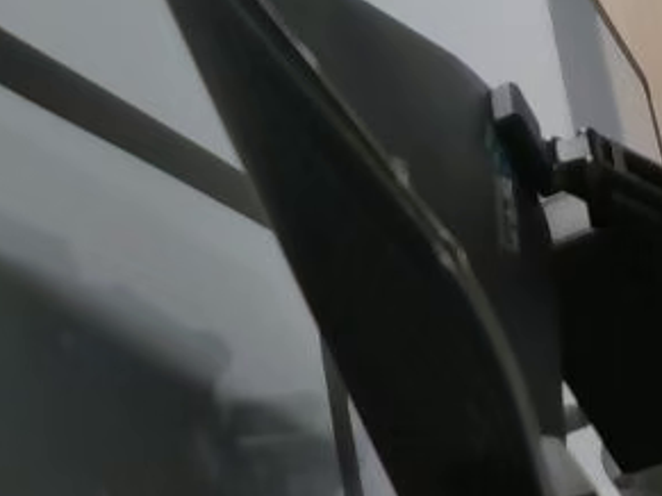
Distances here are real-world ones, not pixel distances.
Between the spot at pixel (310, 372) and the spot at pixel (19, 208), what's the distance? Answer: 0.160 m.
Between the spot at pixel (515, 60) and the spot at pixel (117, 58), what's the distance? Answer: 0.586 m.
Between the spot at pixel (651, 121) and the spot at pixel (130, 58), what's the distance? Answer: 1.165 m.
